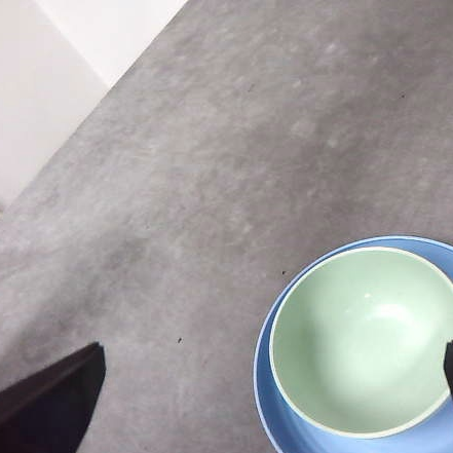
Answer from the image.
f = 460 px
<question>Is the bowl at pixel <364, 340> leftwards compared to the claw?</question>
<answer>no</answer>
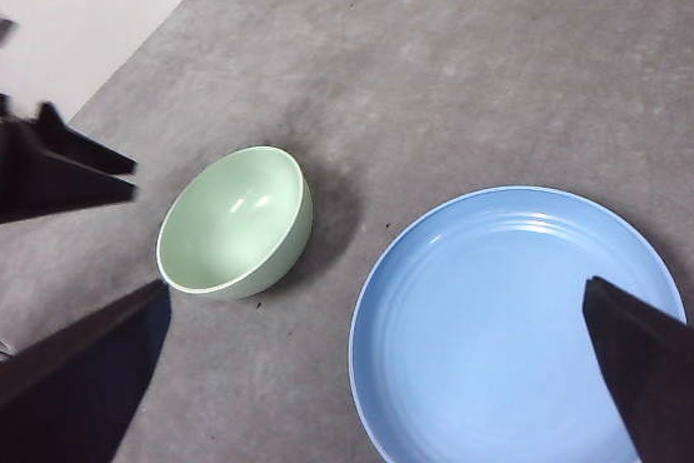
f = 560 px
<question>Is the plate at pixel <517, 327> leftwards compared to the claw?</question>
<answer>no</answer>
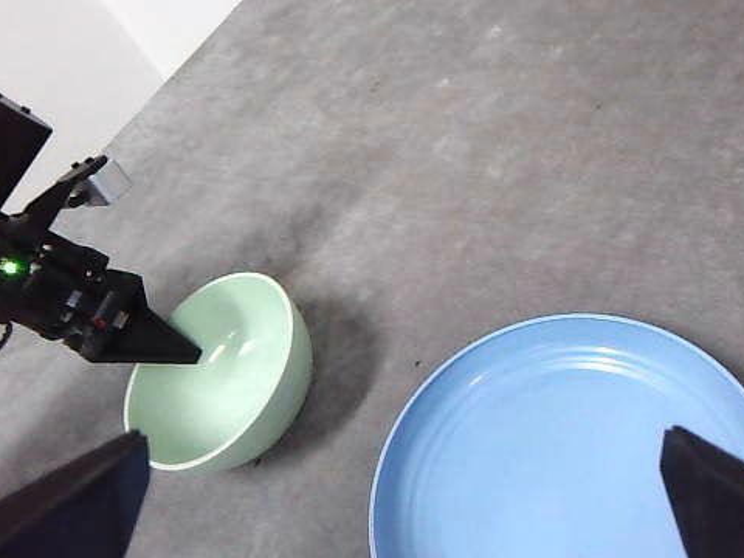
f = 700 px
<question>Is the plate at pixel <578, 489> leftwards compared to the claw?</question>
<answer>no</answer>
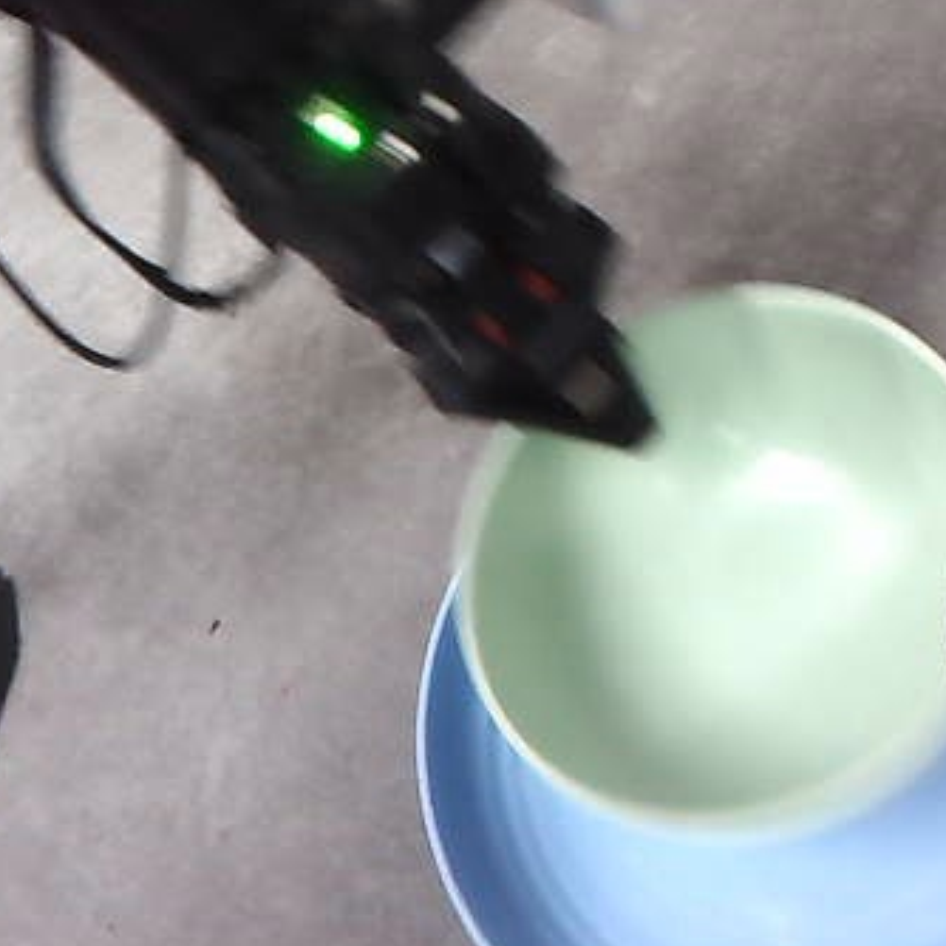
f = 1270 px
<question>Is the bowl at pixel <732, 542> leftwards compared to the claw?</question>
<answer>no</answer>
